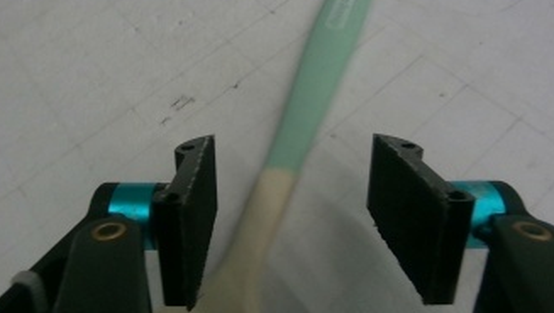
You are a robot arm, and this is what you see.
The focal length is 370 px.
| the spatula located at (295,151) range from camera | 5 inches |
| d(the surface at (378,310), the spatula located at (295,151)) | 2 inches |
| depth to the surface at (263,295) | 4 inches |
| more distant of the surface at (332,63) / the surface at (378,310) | the surface at (332,63) |
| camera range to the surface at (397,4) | 6 inches |
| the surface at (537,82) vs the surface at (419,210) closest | the surface at (419,210) |
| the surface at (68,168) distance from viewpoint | 5 inches |
